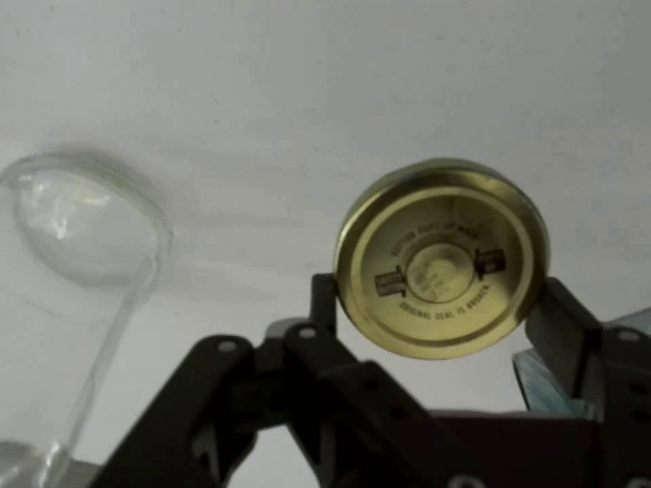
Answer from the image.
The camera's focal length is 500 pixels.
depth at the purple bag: no purple bag visible
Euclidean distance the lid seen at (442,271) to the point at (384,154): 0.097m
